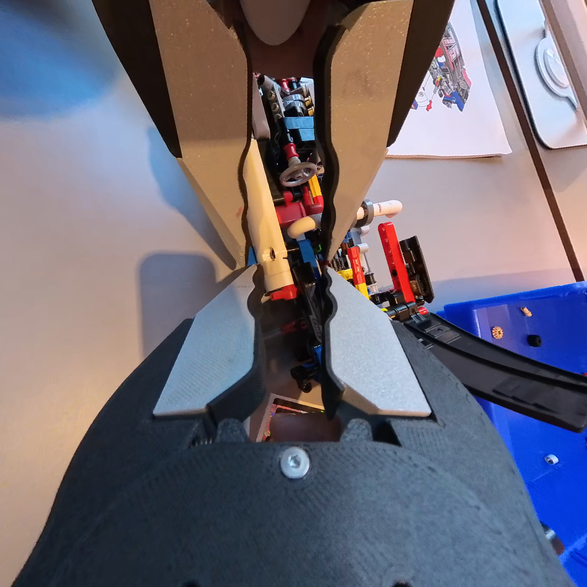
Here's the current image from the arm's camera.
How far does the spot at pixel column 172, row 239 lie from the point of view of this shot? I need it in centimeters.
16.9 centimeters
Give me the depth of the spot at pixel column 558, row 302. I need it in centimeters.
29.9 centimeters
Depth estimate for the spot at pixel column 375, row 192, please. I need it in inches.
9.1 inches
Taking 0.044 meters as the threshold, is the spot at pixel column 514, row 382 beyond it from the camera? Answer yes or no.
yes
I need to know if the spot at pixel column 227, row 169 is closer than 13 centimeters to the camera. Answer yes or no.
yes
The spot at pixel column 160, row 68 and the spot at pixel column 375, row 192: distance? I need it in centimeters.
19.8 centimeters
